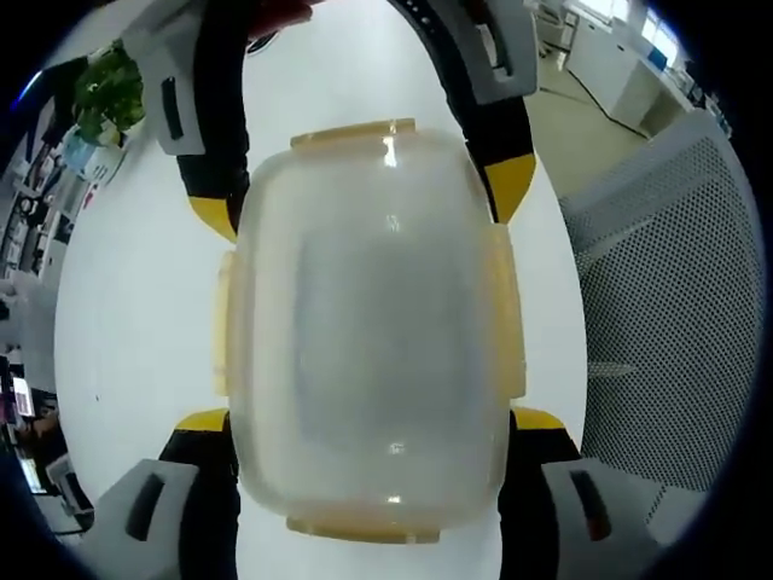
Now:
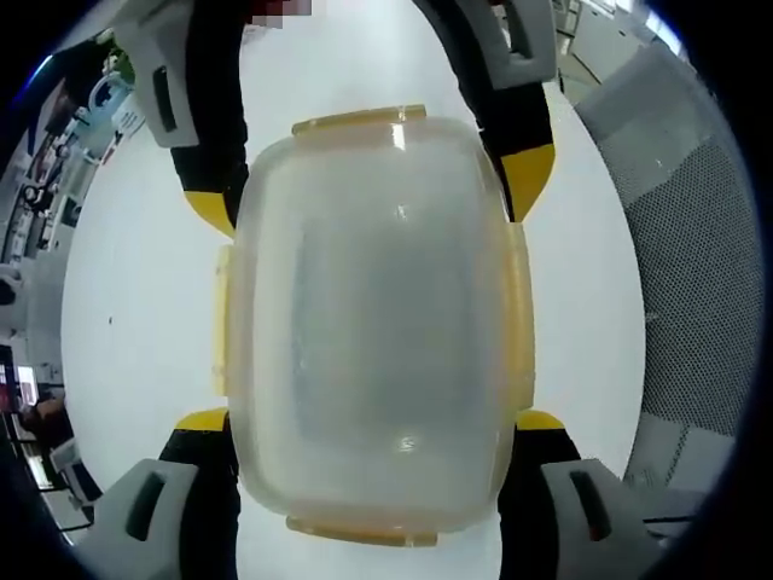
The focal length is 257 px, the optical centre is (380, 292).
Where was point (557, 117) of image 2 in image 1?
[523, 234]
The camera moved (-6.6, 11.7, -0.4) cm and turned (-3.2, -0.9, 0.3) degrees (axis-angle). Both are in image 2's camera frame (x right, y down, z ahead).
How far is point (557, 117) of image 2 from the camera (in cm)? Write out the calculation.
Match in image 1: (523, 234)
Lens distortion: too large to triangulate
Depth ≈ 15.4 cm
